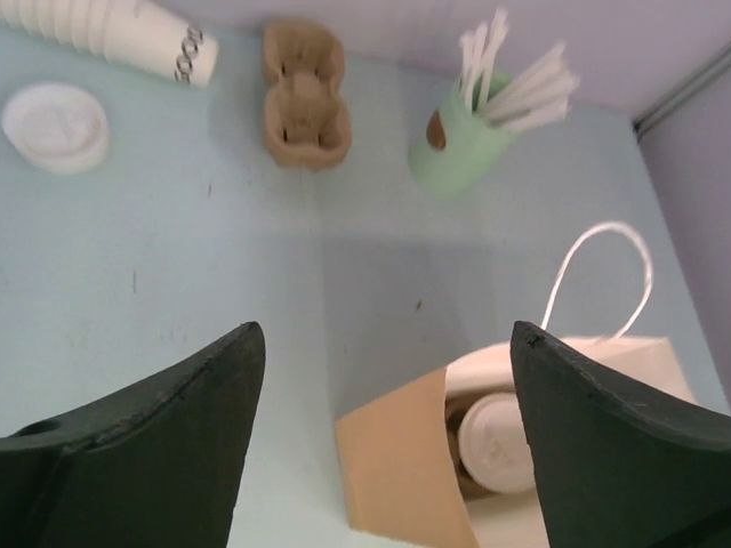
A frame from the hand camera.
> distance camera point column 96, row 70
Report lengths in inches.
~24.1 inches
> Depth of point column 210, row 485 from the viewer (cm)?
~10.5 centimeters
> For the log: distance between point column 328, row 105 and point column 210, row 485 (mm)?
~585 millimeters
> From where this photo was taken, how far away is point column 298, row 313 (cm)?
~57.7 centimeters
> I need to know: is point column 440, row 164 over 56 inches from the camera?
no
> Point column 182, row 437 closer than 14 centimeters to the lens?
yes
